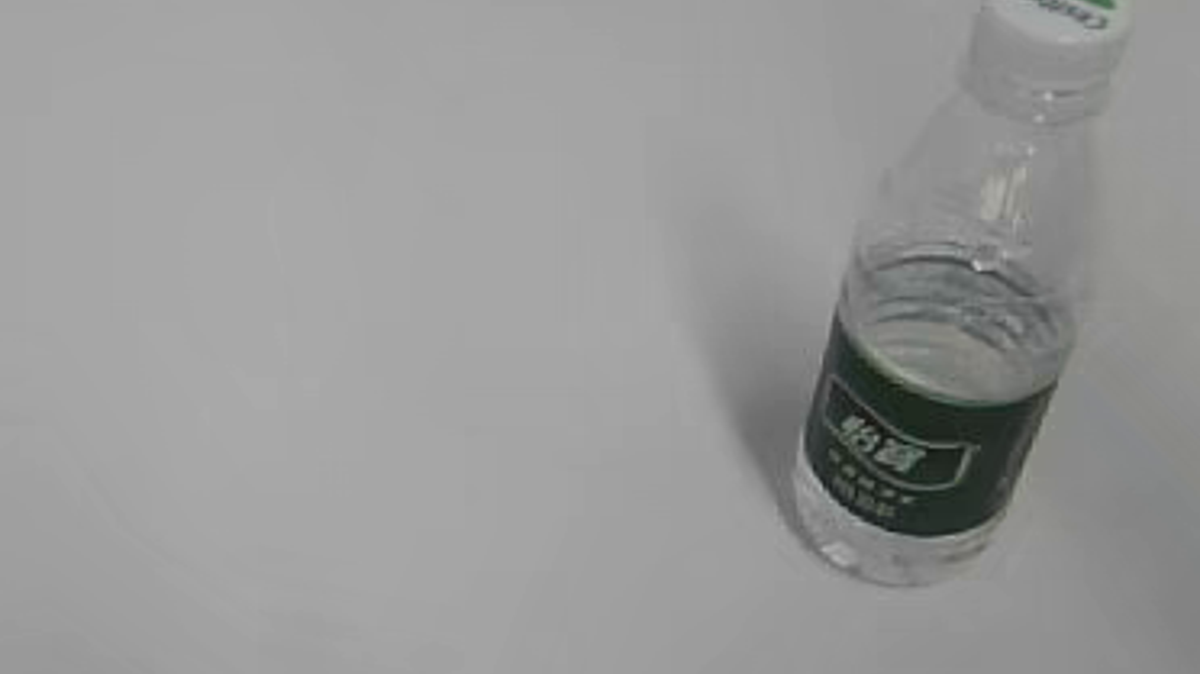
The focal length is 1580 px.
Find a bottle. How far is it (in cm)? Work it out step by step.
Position in the image: (937, 366)
Edge pixels: (854, 243), (1081, 305)
Apparent size = √((1081 − 854)² + (305 − 243)²) = 235 px
Actual size ≈ 5.4 cm
Depth = focal length × actual size / apparent size = 1580 × 5.4 / 235 = 36.3 cm
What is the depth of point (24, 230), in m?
0.565
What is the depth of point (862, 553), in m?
0.440
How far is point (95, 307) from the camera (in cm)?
53.6
